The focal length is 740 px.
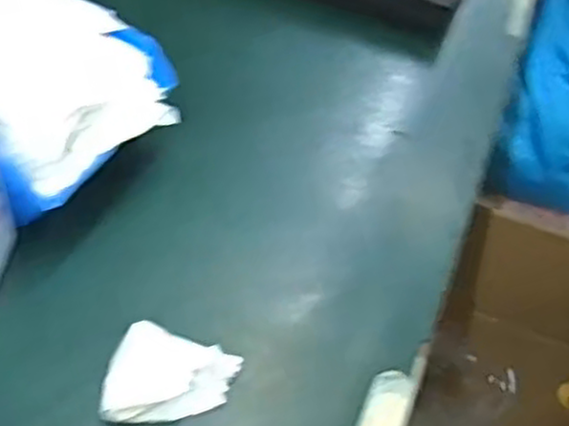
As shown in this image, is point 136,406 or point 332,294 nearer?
point 136,406

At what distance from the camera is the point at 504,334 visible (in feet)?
3.015

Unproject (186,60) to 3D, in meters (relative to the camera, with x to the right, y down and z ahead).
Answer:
(-0.080, -0.126, 0.598)

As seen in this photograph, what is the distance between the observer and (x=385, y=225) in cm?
49.4

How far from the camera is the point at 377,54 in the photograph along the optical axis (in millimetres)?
581

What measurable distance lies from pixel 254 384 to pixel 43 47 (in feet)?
0.777

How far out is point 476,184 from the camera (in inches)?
18.97

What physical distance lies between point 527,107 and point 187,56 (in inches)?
20.32

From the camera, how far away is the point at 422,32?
57.9 centimetres

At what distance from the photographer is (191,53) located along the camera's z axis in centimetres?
59.9

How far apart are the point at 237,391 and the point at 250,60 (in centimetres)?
27.1

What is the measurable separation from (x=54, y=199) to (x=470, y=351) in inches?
27.32

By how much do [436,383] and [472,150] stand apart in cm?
57.3

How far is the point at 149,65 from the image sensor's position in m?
0.440

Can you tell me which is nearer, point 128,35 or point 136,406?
point 136,406

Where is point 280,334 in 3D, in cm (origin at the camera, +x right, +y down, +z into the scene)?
(-0.2, 7.6, 47.3)

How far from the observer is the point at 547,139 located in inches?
36.98

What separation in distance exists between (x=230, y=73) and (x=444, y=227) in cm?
22.8

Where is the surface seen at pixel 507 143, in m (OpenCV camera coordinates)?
(0.292, -0.092, 0.965)

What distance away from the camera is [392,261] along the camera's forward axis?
474 millimetres
